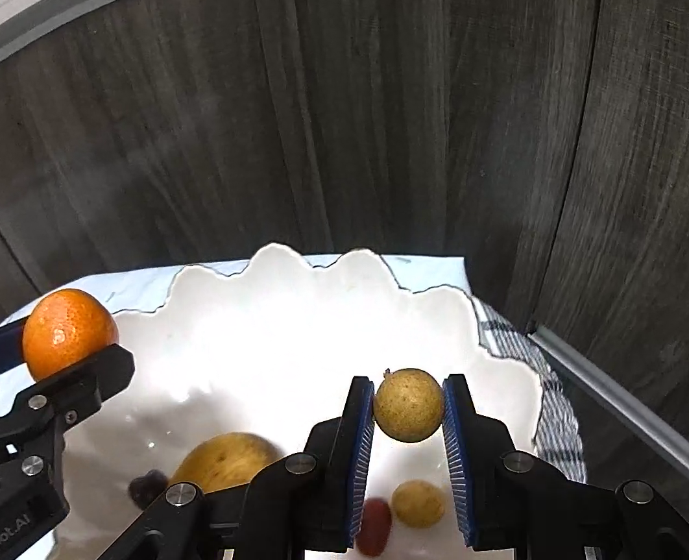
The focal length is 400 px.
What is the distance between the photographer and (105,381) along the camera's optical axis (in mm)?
125

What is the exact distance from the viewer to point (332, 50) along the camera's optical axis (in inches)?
15.36

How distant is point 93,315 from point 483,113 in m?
0.271

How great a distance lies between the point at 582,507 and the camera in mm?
57

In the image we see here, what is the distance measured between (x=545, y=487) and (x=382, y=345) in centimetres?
17.9

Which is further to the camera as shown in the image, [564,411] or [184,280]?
[184,280]

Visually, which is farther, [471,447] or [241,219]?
[241,219]

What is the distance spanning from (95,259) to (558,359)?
54.9 centimetres

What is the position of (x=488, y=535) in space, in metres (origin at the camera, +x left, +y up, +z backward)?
(-0.024, -0.047, -0.058)

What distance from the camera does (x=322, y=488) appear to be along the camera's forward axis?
73 mm

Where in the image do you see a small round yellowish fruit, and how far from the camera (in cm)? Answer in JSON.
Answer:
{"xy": [408, 405], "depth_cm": 10.2}

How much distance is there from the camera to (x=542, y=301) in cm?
30.3

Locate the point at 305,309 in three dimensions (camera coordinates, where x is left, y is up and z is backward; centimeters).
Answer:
(2.5, -1.9, -25.8)

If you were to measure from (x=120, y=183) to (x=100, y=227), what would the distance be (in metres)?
0.062

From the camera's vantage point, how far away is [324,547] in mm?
62

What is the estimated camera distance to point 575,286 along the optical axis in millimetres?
262

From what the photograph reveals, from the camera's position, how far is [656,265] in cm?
18.9

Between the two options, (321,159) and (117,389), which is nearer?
(117,389)
